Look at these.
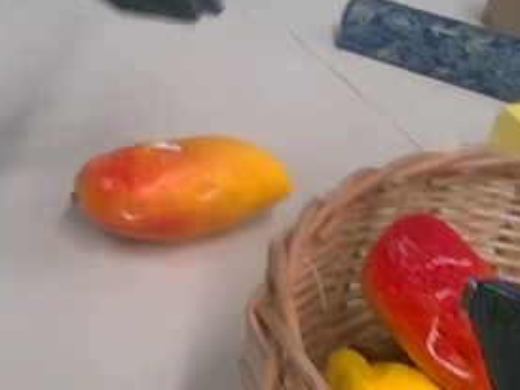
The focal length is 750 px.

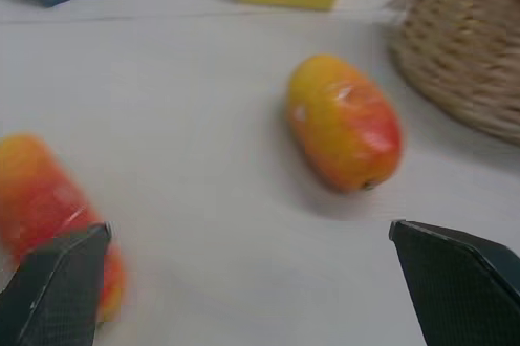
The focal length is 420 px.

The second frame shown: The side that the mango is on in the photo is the right.
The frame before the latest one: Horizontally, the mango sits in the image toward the left.
